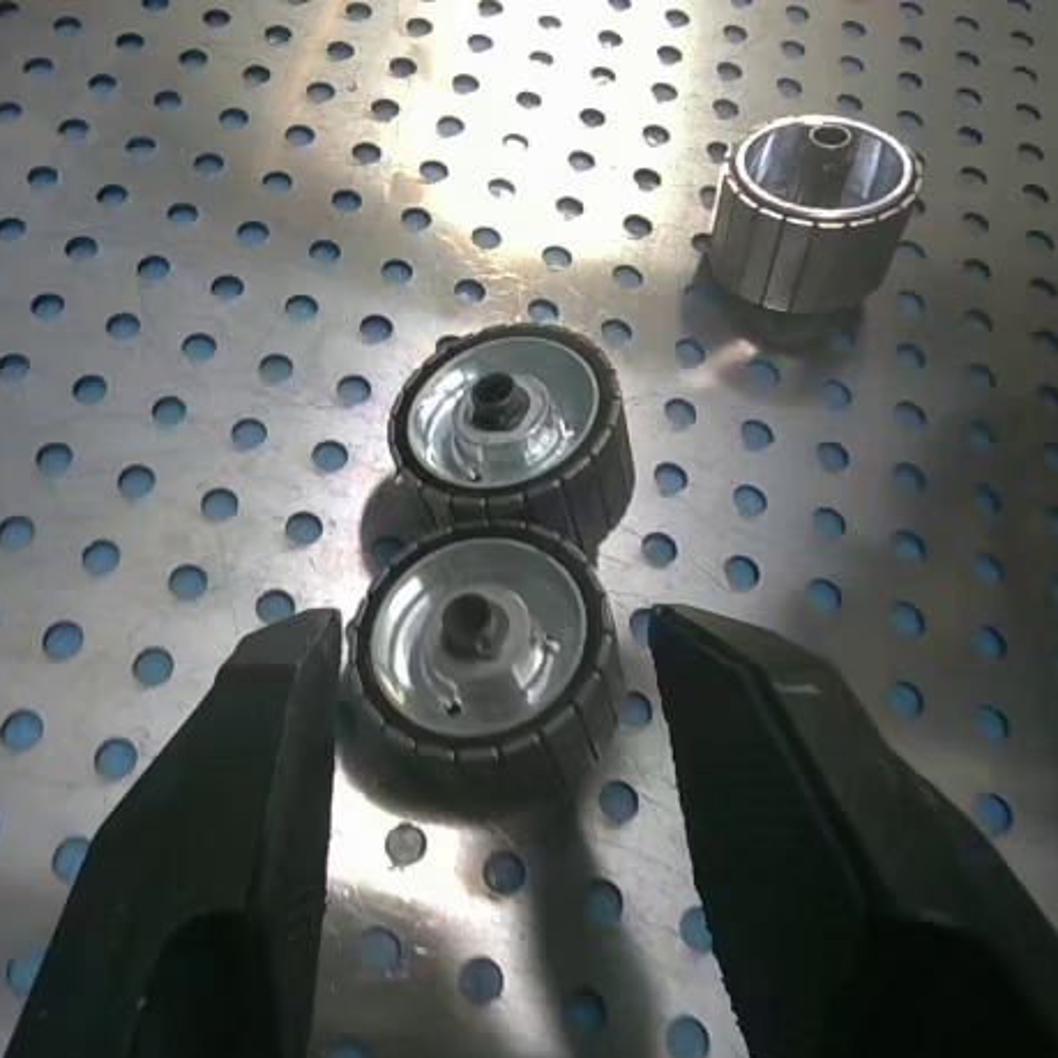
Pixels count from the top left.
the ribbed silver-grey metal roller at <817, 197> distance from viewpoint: 16 cm
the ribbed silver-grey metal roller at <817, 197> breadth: 3 cm
